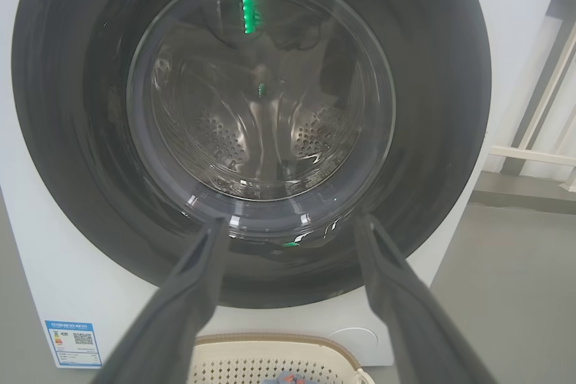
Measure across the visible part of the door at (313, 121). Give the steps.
Actual span: about 45.9 cm
Edges: (20, 121), (486, 121)
Span in the image = 486 - 20 = 466 px
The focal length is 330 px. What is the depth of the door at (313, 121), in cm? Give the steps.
Distance from the camera = focal length * actual span / span in the image = 330 * 45.9 / 466 = 32.5 cm
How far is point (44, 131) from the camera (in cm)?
30.9
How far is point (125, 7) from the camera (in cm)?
28.6
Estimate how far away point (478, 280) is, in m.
0.869
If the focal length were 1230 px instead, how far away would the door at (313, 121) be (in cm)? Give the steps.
Distance from the camera = focal length * actual span / span in the image = 1230 * 45.9 / 466 = 121.2 cm
